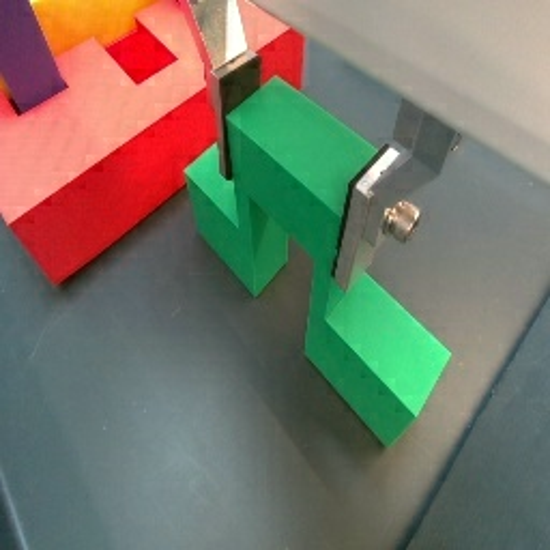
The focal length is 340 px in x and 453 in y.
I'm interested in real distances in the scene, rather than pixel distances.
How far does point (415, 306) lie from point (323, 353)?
2.79 inches

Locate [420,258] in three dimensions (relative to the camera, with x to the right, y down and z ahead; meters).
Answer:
(0.104, -0.010, 0.230)

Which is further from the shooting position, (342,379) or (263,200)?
(342,379)

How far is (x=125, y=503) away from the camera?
0.17m

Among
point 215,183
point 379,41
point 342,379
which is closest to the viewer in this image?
point 379,41

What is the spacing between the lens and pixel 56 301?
0.714 feet

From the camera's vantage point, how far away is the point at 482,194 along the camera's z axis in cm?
25.4

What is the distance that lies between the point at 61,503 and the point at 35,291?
10.7cm

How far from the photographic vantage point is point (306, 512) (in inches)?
6.57

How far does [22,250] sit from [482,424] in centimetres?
30.1

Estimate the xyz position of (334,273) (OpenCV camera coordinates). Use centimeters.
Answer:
(2.8, -0.1, 14.2)

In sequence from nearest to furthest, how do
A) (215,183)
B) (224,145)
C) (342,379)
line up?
(224,145) → (342,379) → (215,183)

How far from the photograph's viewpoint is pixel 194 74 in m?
0.23

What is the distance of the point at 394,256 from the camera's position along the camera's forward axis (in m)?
0.23

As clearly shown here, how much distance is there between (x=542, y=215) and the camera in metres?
0.24

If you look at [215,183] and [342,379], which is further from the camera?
[215,183]

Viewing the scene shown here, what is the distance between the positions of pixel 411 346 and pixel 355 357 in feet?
0.09

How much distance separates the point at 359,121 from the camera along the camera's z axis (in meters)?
0.29

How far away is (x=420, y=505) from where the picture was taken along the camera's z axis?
0.549 ft

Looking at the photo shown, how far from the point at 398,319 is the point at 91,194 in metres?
0.18

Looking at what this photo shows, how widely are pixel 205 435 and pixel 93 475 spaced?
5.9 cm

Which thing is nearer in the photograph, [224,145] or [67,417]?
[224,145]

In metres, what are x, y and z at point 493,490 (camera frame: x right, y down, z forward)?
(0.103, 0.073, 0.152)
